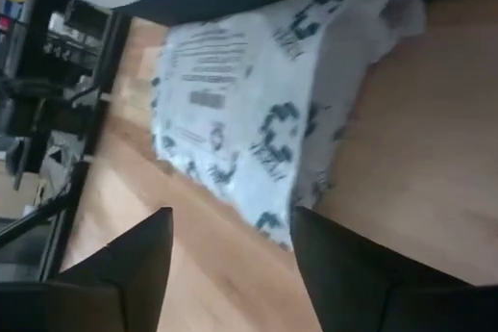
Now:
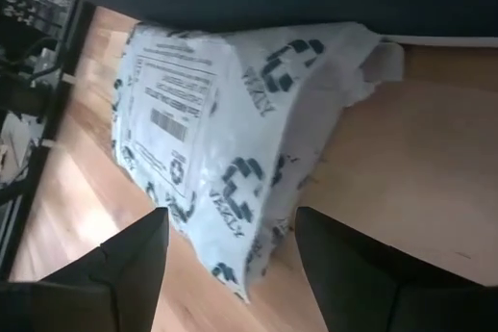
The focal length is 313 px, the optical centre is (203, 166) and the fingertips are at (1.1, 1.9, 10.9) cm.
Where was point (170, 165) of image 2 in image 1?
[210, 135]
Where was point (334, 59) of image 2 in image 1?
[354, 5]
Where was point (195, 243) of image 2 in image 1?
[239, 201]
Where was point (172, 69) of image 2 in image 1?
[207, 51]
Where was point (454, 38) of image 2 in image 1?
out of view
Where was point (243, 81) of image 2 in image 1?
[274, 38]
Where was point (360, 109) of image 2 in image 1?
[385, 65]
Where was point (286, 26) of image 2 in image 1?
out of view
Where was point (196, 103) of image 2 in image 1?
[232, 72]
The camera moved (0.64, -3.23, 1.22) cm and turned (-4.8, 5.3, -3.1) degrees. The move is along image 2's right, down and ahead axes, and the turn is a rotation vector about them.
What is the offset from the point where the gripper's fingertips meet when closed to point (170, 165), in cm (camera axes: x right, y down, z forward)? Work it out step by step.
In image 1: (210, 135)
Lens distortion: small
With the camera's turn undone = (210, 135) rotated by (4.8, -5.3, 3.1) degrees = (183, 108)
Disparity in y = 108 - 165 = -57 px
Pixels from centre = 108 - 166 = -58 px
Depth = (focal length * move down - pixels from centre * move ahead) / disparity = (313 * (-3.23) - (-58) * 1.22) / (-57) = (-1010.99 - (-70.76)) / (-57) = -940.23 / (-57) = 16.5 cm
Right of the camera = (x - centre x) * depth / focal length = (170 - 203) * 16.5 / 313 = -1.7 cm
Down from the camera = (y - centre y) * depth / focal length = (165 - 166) * 16.5 / 313 = -0.1 cm
Offset = (right, down, depth) - fingertips = (-1.7, -0.1, 16.5) - (1.1, 1.9, 10.9) = (-2.8, -2.0, 5.6) cm
Between the fingers? no
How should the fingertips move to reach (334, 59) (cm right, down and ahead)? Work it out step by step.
In image 1: (354, 5)
Lens distortion: small
With the camera's turn undone = (354, 5) rotated by (4.8, -5.3, 3.1) degrees = (335, -14)
Disparity in y = -14 - 59 = -73 px
Pixels from centre = -14 - 166 = -180 px
Depth = (focal length * move down - pixels from centre * move ahead) / disparity = (313 * (-3.23) - (-180) * 1.22) / (-73) = (-1010.99 - (-219.6)) / (-73) = -791.39 / (-73) = 10.8 cm
Right of the camera = (x - centre x) * depth / focal length = (334 - 203) * 10.8 / 313 = 4.5 cm
Down from the camera = (y - centre y) * depth / focal length = (59 - 166) * 10.8 / 313 = -3.7 cm
Offset = (right, down, depth) - fingertips = (4.5, -3.7, 10.8) - (1.1, 1.9, 10.9) = (3.4, -5.6, -0.1) cm
Between the fingers? no
